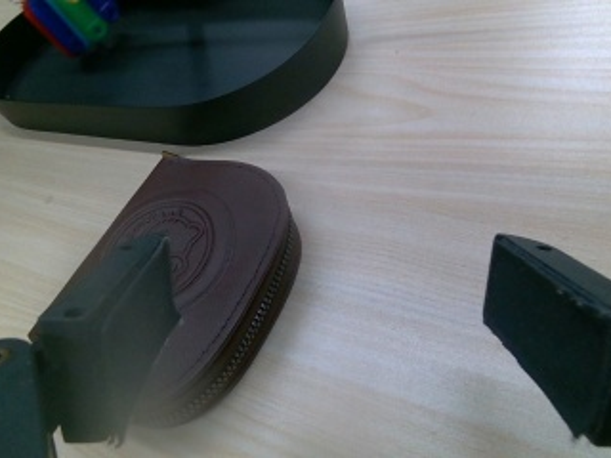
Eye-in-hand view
- Please compute the straight-line distance between the spot at [20, 218] and the brown pouch at pixel [203, 277]. Use a full sentence.
- As the crow flies, the spot at [20, 218] to the brown pouch at pixel [203, 277] is 16.2 centimetres.
- What's the distance from my viewpoint to the brown pouch at pixel [203, 277]? Use a full sentence.
- The distance from the camera to the brown pouch at pixel [203, 277] comes out to 15.1 centimetres.
- What's the distance from my viewpoint to the spot at [382, 437]? Use a full sentence.
- The camera is separated from the spot at [382, 437] by 13.3 centimetres.
